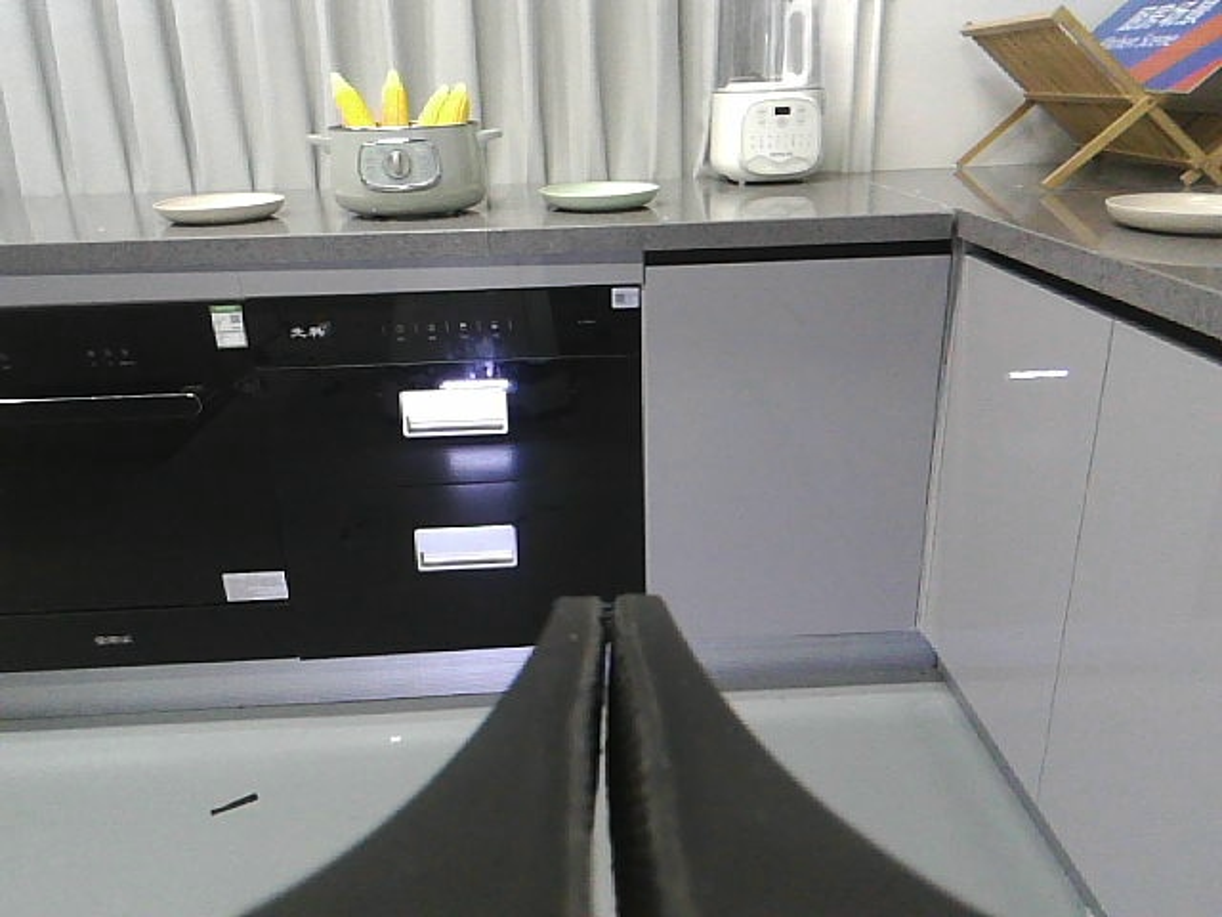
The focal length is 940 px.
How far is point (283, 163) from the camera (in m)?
1.914
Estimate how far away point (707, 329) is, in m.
1.426
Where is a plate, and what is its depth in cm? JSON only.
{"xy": [243, 205], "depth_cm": 145.9}
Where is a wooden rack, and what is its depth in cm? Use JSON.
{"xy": [1066, 75], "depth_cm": 160.3}
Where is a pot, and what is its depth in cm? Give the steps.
Location: (413, 170)
Edges: (332, 172), (484, 168)
Apparent span = √((484 − 332)² + (172 − 168)²) = 152 px
Physical span ≈ 23.3 cm
Distance from the camera = focal length × physical span / apparent span = 940 × 23.3 / 152 = 144.1 cm
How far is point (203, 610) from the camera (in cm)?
155.4
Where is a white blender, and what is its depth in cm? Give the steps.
Location: (766, 125)
Edges: (715, 91), (821, 91)
Apparent span = 821 − 715 = 106 px
Physical span ≈ 19.5 cm
Distance from the camera = focal length × physical span / apparent span = 940 × 19.5 / 106 = 172.9 cm
